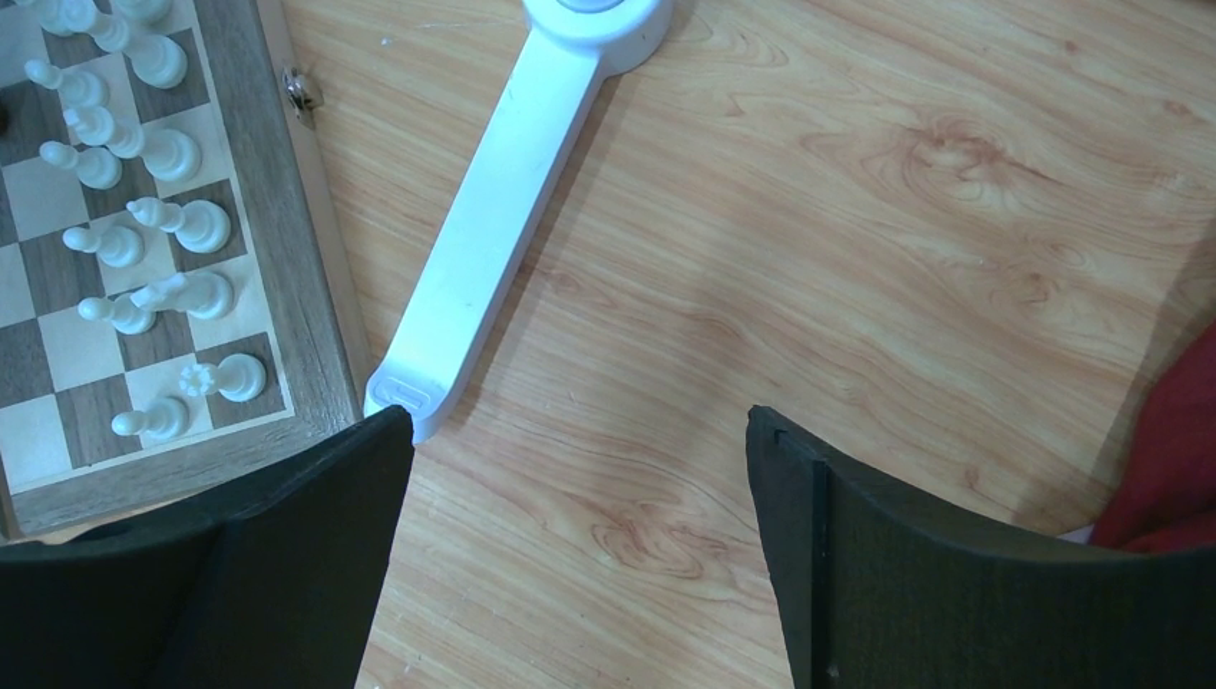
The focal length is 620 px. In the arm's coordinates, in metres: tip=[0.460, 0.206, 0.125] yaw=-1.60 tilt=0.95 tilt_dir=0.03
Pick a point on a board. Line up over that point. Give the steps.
Board: at (82, 373)
Spot straight below the gripper: (606, 408)
Offset right in the picture ≈ -0.203 m
Offset up in the picture ≈ 0.012 m
Picture right, in the arm's axes = (cos(yaw), sin(yaw)) = (cos(-1.60), sin(-1.60)) = (-0.029, -1.000)
Picture up, in the arm's axes = (-sin(yaw), cos(yaw)) = (1.000, -0.029)
Move = offset right × picture right + offset up × picture up = -0.203 × (-0.029, -1.000) + 0.012 × (1.000, -0.029) = (0.018, 0.203) m
New position = tip + move = (0.460, 0.206) + (0.018, 0.203) = (0.478, 0.409) m
Distance to move = √(0.018² + 0.203²) = 0.204 m
Lined up before moving (within 0.02 m)? 0.204 ≥ 0.02, so no
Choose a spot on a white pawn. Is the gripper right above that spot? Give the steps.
White pawn: at (115, 243)
Spot straight below the gripper: (606, 408)
Offset right in the picture ≈ -0.182 m
Offset up in the picture ≈ 0.061 m
Picture right, in the arm's axes = (cos(yaw), sin(yaw)) = (cos(-1.60), sin(-1.60)) = (-0.029, -1.000)
Picture up, in the arm's axes = (-sin(yaw), cos(yaw)) = (1.000, -0.029)
Move = offset right × picture right + offset up × picture up = -0.182 × (-0.029, -1.000) + 0.061 × (1.000, -0.029) = (0.066, 0.180) m
New position = tip + move = (0.460, 0.206) + (0.066, 0.180) = (0.526, 0.386) m
Distance to move = √(0.066² + 0.180²) = 0.192 m
Lined up (within 0.02 m)? 0.192 ≥ 0.02, so no
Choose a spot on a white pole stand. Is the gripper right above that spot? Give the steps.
White pole stand: at (592, 36)
Spot straight below the gripper: (606, 408)
Offset right in the picture ≈ -0.003 m
Offset up in the picture ≈ 0.134 m
Picture right, in the arm's axes = (cos(yaw), sin(yaw)) = (cos(-1.60), sin(-1.60)) = (-0.029, -1.000)
Picture up, in the arm's axes = (-sin(yaw), cos(yaw)) = (1.000, -0.029)
Move = offset right × picture right + offset up × picture up = -0.003 × (-0.029, -1.000) + 0.134 × (1.000, -0.029) = (0.134, -0.001) m
New position = tip + move = (0.460, 0.206) + (0.134, -0.001) = (0.594, 0.205) m
Distance to move = √(0.134² + (-0.001)²) = 0.134 m
Lined up (within 0.02 m)? 0.134 ≥ 0.02, so no
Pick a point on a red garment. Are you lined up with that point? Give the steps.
Red garment: at (1159, 517)
Spot straight below the gripper: (606, 408)
Offset right in the picture ≈ 0.191 m
Offset up in the picture ≈ -0.035 m
Picture right, in the arm's axes = (cos(yaw), sin(yaw)) = (cos(-1.60), sin(-1.60)) = (-0.029, -1.000)
Picture up, in the arm's axes = (-sin(yaw), cos(yaw)) = (1.000, -0.029)
Move = offset right × picture right + offset up × picture up = 0.191 × (-0.029, -1.000) + (-0.035) × (1.000, -0.029) = (-0.041, -0.190) m
New position = tip + move = (0.460, 0.206) + (-0.041, -0.190) = (0.419, 0.016) m
Distance to move = √((-0.041)² + (-0.190)²) = 0.194 m
Lined up (within 0.02 m)? 0.194 ≥ 0.02, so no
